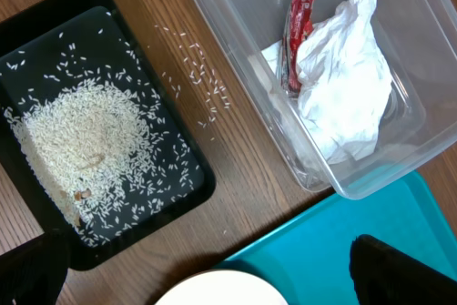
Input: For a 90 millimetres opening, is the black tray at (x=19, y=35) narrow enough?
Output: no
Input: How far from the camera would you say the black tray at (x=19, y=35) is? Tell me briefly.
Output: The camera sees the black tray at (x=19, y=35) at a depth of 33.0 centimetres.
